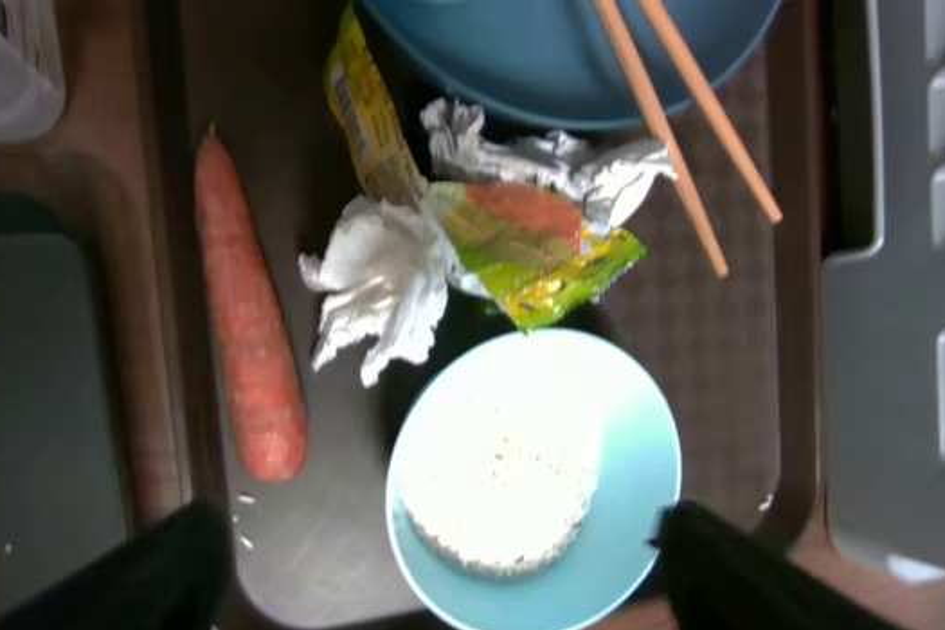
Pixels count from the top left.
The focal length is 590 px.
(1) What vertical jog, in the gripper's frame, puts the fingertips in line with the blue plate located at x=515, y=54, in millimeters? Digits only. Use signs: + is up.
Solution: 66
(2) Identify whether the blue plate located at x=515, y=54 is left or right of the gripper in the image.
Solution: right
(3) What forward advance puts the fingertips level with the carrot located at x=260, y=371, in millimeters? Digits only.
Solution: 110
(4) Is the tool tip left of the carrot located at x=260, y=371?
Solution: no
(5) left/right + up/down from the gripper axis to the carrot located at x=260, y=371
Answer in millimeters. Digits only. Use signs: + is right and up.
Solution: (-65, -35)
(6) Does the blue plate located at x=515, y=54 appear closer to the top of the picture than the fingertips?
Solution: yes
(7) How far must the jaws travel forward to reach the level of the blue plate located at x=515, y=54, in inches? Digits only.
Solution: 8.2
